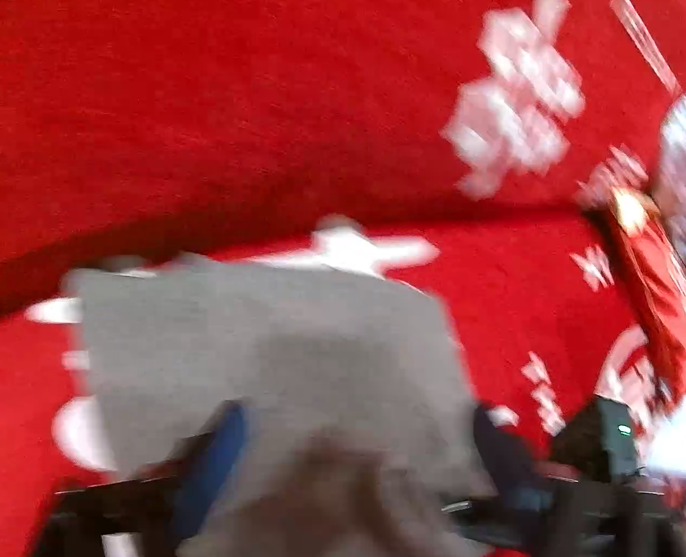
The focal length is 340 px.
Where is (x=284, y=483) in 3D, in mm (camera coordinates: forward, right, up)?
(204, -43, -144)

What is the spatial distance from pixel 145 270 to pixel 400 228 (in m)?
0.28

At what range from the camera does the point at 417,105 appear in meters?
0.23

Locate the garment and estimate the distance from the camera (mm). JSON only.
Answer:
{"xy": [274, 355], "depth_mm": 267}

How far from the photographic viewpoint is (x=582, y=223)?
1.766 ft

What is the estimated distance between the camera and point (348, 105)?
0.673ft

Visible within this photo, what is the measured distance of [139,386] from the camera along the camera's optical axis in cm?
22.3

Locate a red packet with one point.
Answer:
(656, 295)

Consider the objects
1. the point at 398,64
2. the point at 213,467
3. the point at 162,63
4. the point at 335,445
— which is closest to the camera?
the point at 213,467

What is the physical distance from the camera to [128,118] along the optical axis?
149mm

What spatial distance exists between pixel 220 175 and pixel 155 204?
5.1 centimetres

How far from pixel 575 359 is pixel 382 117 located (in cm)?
42.3

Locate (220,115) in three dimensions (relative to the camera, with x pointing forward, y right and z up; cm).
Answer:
(17.7, -7.4, 9.9)

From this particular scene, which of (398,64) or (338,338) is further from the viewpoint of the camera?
(338,338)

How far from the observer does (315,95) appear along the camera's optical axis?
0.19 m

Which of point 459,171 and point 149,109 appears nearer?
point 149,109

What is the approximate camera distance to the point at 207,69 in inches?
5.85

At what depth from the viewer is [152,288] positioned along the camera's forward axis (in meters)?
0.26

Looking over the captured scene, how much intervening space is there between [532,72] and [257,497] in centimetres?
40.4
